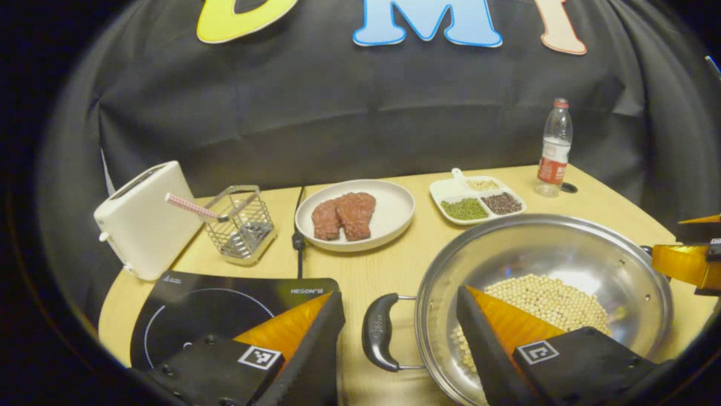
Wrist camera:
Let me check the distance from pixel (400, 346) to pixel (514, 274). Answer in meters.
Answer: 0.156
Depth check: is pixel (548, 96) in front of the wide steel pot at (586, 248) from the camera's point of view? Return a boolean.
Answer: false
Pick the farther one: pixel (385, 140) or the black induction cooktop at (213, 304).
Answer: pixel (385, 140)
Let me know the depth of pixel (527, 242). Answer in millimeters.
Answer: 230
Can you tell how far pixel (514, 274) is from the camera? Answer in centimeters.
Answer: 22.2
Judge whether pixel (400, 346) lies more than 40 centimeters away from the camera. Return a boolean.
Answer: false
